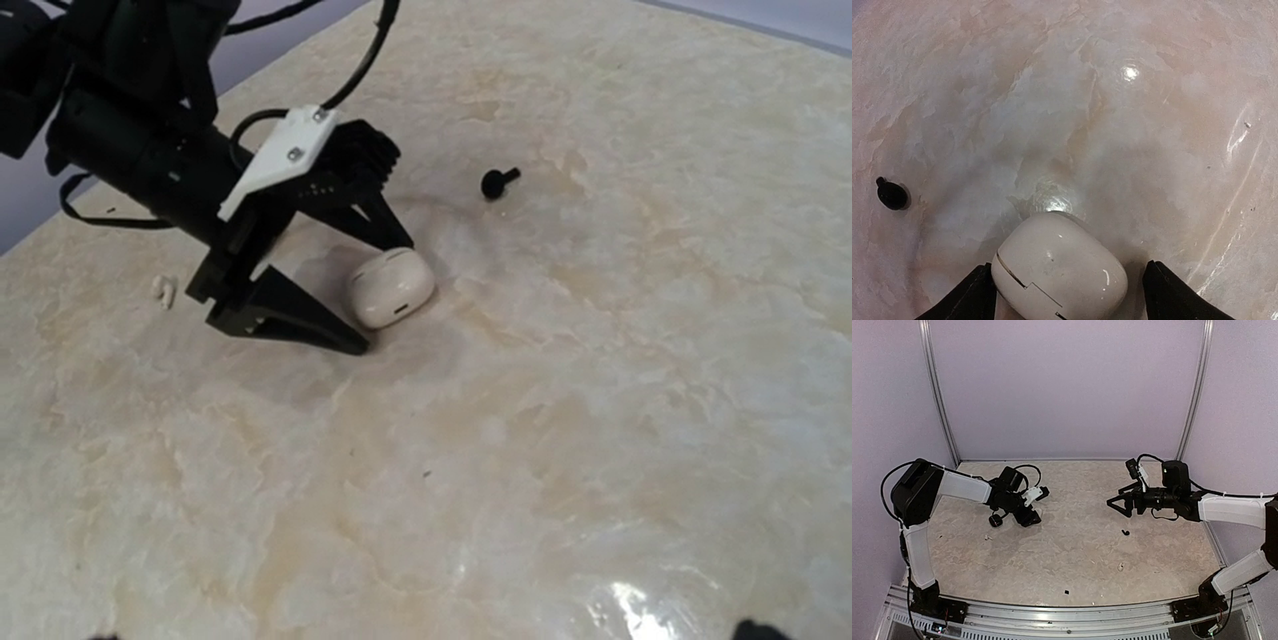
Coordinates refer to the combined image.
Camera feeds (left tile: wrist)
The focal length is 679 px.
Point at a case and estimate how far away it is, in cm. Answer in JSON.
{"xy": [391, 285], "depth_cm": 38.2}
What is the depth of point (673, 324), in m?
0.326
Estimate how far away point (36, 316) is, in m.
0.553
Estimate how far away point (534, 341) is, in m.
0.350
